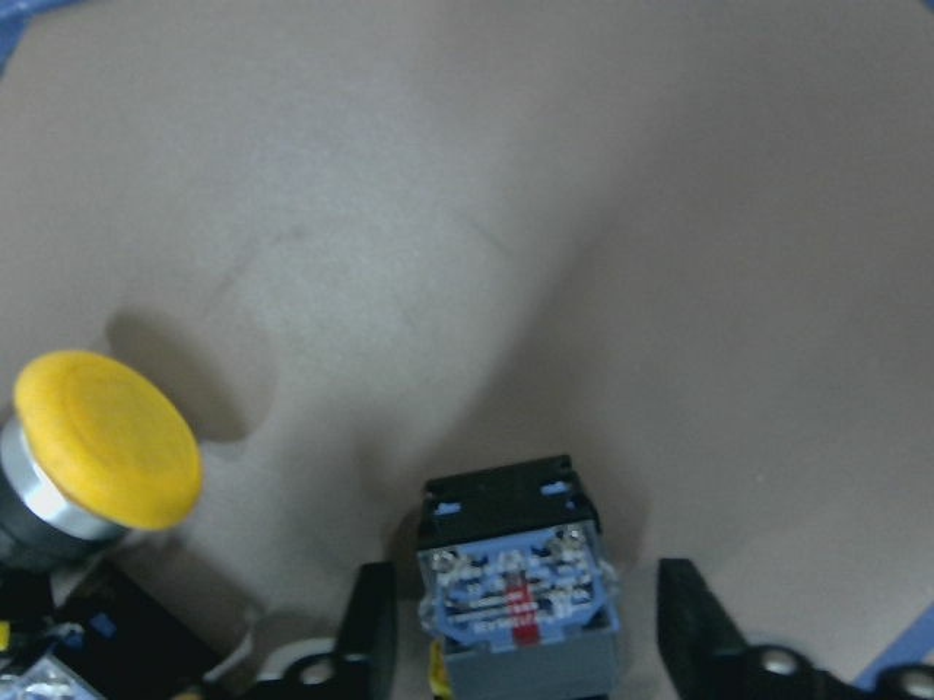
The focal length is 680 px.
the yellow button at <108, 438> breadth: 38 mm
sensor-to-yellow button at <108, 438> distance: 118 mm
